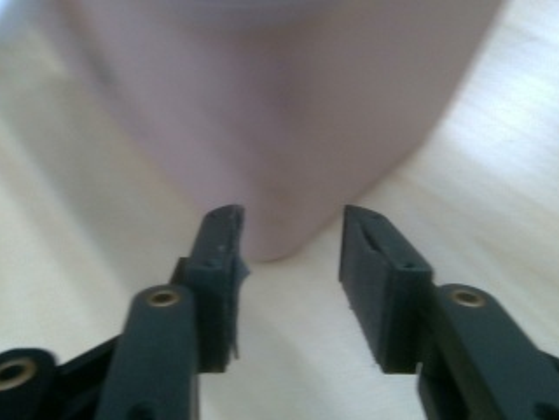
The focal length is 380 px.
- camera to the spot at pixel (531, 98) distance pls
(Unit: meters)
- 0.237 m
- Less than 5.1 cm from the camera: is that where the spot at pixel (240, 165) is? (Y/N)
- N
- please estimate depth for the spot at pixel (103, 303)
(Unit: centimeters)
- 16.8 cm
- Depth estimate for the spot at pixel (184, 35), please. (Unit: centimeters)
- 8.3 cm
